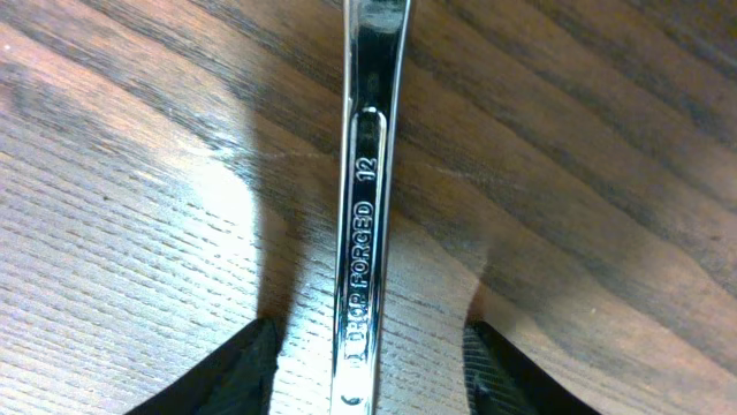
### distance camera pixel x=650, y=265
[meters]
0.090 meters

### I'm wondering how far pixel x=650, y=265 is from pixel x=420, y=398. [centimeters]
7.0 centimeters

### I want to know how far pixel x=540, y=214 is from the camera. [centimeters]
8.4 centimeters

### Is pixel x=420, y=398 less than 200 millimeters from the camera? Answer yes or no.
yes

